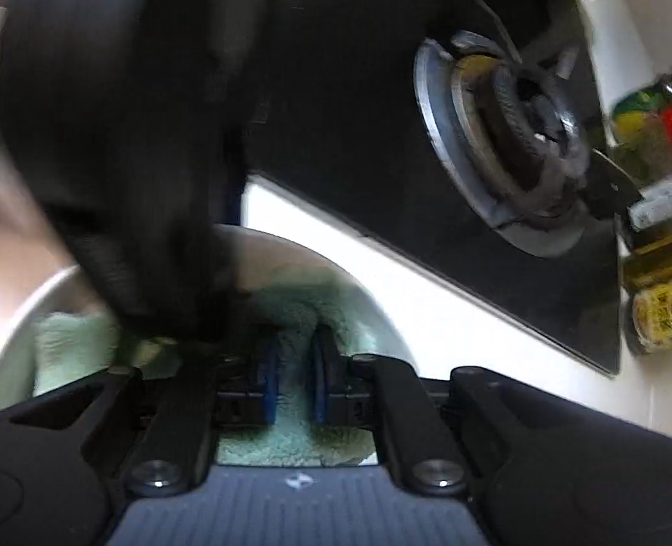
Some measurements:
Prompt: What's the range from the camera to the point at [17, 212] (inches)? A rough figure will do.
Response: 7 inches

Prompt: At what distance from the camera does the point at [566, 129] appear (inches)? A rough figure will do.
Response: 13 inches

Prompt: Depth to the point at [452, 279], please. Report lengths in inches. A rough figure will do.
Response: 11 inches

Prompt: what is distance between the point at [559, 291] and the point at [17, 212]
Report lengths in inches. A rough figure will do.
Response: 14 inches

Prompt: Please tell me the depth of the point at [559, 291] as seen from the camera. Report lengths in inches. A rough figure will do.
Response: 13 inches

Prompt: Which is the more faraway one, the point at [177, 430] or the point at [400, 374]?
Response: the point at [400, 374]

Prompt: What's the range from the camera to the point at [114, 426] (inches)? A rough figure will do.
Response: 3 inches

